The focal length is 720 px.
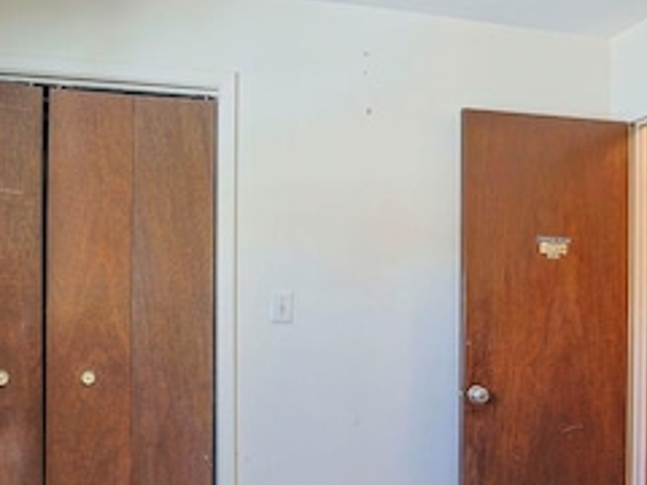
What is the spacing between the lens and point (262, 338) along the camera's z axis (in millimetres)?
2597

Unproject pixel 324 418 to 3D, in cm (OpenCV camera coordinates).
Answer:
(0, 67, 264)

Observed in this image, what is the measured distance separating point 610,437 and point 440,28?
173cm

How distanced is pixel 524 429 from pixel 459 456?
0.88 feet

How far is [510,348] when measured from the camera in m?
2.73

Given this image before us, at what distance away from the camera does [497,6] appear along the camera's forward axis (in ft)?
9.32

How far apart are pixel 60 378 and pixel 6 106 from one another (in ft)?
3.04

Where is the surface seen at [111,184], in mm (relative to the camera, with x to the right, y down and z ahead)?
(-737, -188, 2516)

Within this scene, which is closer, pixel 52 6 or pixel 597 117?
pixel 52 6

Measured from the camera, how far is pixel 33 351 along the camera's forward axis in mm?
2384

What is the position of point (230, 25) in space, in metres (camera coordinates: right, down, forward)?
(-0.34, -0.76, 2.69)

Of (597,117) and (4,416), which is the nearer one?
(4,416)

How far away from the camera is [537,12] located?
2.88 meters

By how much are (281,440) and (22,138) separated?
1.37 meters

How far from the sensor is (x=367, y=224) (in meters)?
2.76

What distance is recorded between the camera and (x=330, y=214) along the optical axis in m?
2.72

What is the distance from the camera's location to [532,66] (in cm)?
303

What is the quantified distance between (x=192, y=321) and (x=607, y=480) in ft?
5.65

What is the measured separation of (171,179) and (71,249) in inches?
16.6

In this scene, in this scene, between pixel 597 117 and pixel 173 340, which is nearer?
pixel 173 340

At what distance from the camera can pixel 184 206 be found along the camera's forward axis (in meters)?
2.58
